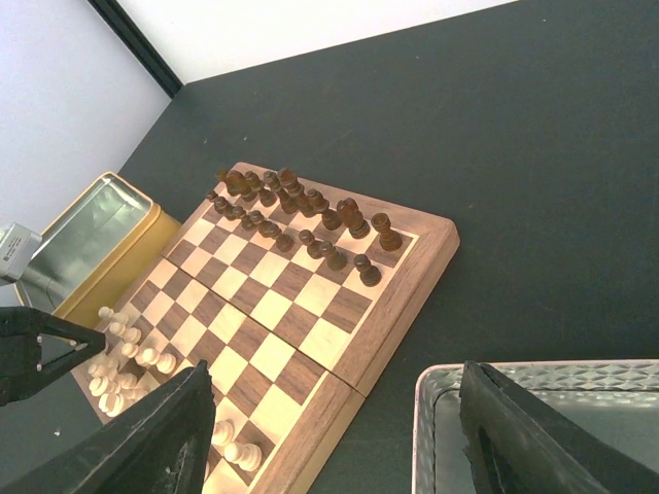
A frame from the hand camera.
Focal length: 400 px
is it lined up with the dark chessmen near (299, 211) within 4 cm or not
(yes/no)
No
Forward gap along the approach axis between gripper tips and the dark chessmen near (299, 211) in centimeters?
29.1 cm
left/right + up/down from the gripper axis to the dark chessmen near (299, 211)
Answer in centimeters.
Left 3.3 cm / down 6.5 cm
